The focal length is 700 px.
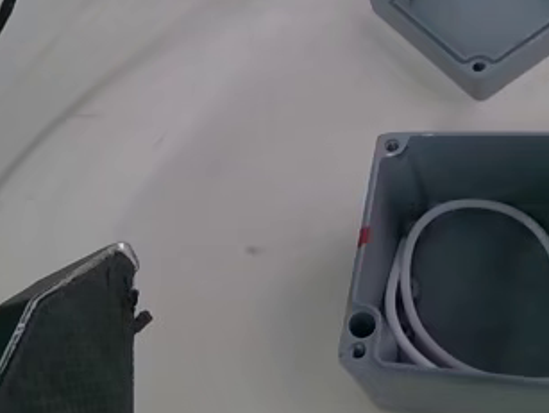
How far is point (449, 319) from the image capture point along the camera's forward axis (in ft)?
0.699

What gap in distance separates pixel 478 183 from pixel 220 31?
16.6cm

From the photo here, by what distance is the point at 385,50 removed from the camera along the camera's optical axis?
0.308 metres

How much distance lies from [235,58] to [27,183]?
0.113m

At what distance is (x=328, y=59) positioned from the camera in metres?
0.312

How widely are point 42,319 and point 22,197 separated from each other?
26.1cm

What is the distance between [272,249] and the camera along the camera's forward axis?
26.1 centimetres

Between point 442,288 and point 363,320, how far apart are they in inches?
1.55

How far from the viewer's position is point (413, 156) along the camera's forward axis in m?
0.221

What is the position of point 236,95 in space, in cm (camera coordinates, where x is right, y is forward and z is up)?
(-1.7, 31.3, 5.0)

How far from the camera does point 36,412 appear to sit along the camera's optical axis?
2.96 inches

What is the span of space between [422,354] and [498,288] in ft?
0.121

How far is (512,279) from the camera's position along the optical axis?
21.6cm

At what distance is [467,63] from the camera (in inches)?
10.29

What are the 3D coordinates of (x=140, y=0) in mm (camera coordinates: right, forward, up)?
(-72, 372, 110)

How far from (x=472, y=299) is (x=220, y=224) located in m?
0.103

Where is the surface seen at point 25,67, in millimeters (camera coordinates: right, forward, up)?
(-131, 370, 74)

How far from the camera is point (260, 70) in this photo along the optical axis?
31.7 cm
